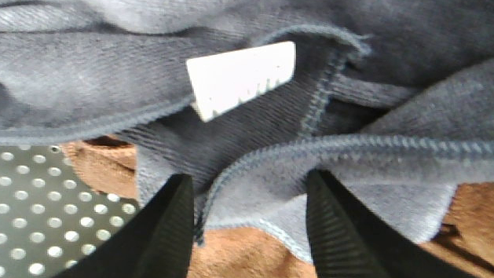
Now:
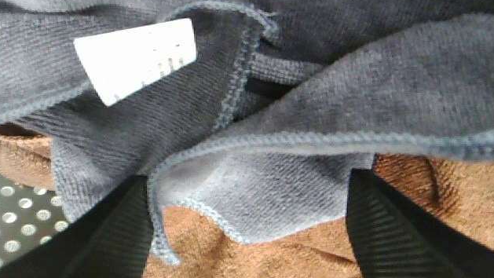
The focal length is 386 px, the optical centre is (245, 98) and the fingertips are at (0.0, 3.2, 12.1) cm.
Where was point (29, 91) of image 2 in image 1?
[132, 105]
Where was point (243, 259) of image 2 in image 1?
out of view
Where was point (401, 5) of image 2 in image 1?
out of view
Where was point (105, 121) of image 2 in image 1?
[191, 136]
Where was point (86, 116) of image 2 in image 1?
[175, 131]
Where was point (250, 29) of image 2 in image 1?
[338, 51]
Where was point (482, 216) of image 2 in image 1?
out of view
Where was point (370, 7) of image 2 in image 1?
[461, 31]
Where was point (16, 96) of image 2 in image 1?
[119, 110]
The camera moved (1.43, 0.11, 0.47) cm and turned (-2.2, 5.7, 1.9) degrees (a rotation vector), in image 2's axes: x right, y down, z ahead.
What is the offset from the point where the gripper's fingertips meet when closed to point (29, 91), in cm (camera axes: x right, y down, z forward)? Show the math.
In image 1: (132, 105)
Lens distortion: small
With the camera's turn undone = (132, 105) rotated by (2.2, -5.7, -1.9) degrees = (89, 95)
Parallax in x = 89 − 29 = 60 px
Pixels from centre = 89 − 245 = -156 px
Depth = (focal length × move right − pixels from centre × move ahead) / parallax = (386 × 1.43 − (-156) × 0.47) / 60 = (551.98 − (-73.32)) / 60 = 625.3 / 60 = 10.4 cm
Right of the camera = (x − centre x) × depth / focal length = (29 − 245) × 10.4 / 386 = -5.8 cm
Down from the camera = (y − centre y) × depth / focal length = (91 − 98) × 10.4 / 386 = -0.2 cm
Offset = (right, down, depth) − fingertips = (-5.8, -0.2, 10.4) − (0.0, 3.2, 12.1) = (-5.8, -3.4, -1.7) cm
Would the fingertips close on that exact spot? no
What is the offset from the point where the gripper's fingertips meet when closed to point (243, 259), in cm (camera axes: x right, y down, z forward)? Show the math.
In image 1: out of view, so can't triangulate
Estimated depth ≈ 16.8 cm
Right of the camera = (x − centre x) × depth / focal length = (243 − 245) × 16.8 / 386 = -0.1 cm
Down from the camera = (y − centre y) × depth / focal length = (259 − 98) × 16.8 / 386 = 7.0 cm
Offset = (right, down, depth) − fingertips = (-0.1, 7.0, 16.8) − (0.0, 3.2, 12.1) = (-0.1, 3.8, 4.7) cm
Would the fingertips close on that exact spot? no
